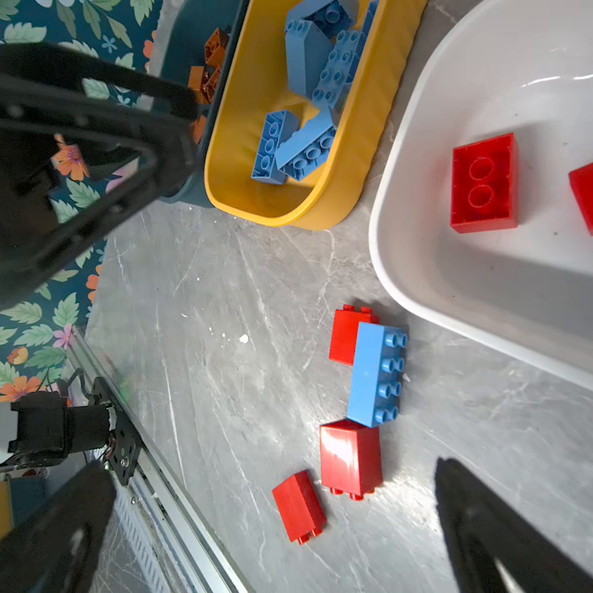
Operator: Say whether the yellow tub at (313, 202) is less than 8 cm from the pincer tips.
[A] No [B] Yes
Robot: [A]
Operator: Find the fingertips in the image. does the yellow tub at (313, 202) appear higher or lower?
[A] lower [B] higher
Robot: [B]
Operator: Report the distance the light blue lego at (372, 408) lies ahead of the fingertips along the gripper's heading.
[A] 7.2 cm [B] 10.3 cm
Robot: [B]
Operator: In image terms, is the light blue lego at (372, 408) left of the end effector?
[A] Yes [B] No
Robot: [B]
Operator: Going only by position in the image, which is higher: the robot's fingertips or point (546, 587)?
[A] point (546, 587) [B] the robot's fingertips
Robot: [B]
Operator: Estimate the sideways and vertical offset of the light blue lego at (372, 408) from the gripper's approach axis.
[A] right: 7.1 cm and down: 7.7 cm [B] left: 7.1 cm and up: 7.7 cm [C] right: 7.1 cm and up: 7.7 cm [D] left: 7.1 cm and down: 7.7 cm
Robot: [A]
